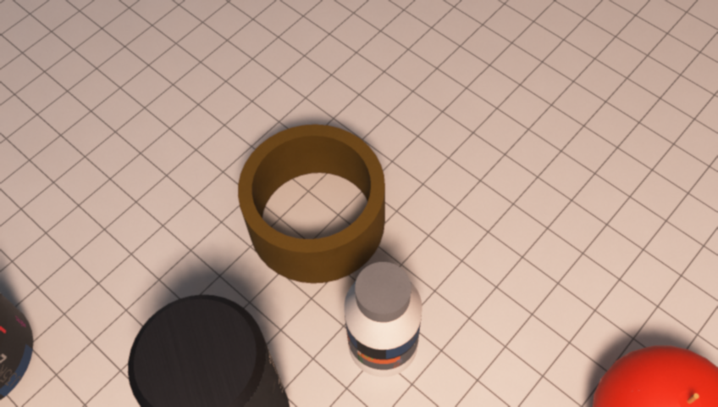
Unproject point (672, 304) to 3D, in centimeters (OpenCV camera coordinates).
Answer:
(20.2, 6.5, 50.7)

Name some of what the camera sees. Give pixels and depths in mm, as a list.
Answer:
- bottle [383, 320]: 421 mm

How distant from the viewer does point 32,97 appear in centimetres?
60.1

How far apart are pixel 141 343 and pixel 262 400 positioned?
6.4cm

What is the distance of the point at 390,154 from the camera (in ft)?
1.862

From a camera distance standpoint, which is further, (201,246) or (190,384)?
(201,246)

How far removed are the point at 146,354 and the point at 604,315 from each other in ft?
0.950

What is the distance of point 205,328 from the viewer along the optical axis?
14.93 inches

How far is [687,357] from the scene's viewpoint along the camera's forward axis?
42.4 centimetres

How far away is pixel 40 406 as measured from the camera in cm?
48.7

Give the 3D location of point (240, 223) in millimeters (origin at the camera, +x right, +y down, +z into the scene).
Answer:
(-82, 14, 544)

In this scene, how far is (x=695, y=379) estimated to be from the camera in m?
0.411

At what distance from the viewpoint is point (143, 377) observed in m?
0.368

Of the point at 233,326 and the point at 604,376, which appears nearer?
the point at 233,326

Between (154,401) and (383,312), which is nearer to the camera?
(154,401)

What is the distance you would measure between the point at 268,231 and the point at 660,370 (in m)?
0.237

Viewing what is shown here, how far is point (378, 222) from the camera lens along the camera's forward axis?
50.4cm

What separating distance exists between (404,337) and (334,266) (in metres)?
0.085
